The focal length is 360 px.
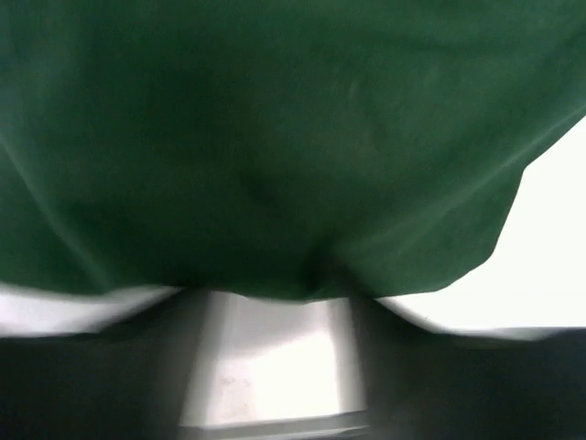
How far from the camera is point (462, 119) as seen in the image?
136 mm

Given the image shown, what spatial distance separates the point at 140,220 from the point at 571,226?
21.0 cm

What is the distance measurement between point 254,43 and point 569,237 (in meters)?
0.19

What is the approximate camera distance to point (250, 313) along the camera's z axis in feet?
0.54

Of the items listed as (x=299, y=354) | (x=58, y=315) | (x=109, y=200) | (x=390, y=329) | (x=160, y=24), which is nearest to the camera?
(x=390, y=329)

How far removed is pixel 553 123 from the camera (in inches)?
5.60

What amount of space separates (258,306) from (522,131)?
0.434 ft

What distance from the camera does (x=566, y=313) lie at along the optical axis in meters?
0.24

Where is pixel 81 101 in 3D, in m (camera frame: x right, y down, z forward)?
(-0.061, -0.036, 0.102)

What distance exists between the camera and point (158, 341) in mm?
63

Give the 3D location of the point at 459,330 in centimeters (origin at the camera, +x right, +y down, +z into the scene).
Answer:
(10.1, 6.4, 21.7)

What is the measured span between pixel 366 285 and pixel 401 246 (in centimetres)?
2.5

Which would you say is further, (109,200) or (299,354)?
(299,354)

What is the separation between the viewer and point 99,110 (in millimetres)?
105

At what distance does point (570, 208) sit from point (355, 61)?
0.14 meters

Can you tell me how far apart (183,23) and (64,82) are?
0.04 meters

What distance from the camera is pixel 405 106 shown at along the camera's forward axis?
5.04 inches

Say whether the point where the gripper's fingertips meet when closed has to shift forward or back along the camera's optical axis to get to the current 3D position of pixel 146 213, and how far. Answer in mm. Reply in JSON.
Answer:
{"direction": "back", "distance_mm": 25}

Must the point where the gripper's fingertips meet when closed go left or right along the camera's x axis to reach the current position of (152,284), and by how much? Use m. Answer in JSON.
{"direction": "left", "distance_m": 0.049}

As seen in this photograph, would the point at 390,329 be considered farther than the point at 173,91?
No

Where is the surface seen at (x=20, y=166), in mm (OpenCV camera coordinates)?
(-81, -18, 106)

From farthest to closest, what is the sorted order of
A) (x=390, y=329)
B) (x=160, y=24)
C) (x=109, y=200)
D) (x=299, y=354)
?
(x=299, y=354) → (x=109, y=200) → (x=160, y=24) → (x=390, y=329)

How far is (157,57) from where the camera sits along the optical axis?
101 millimetres

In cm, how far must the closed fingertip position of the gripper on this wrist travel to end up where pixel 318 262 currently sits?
1.7

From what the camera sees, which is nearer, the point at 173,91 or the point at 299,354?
the point at 173,91

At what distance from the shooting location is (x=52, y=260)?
125 mm

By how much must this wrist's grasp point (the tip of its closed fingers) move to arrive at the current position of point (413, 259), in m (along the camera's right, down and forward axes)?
(0.064, 0.000, 0.022)
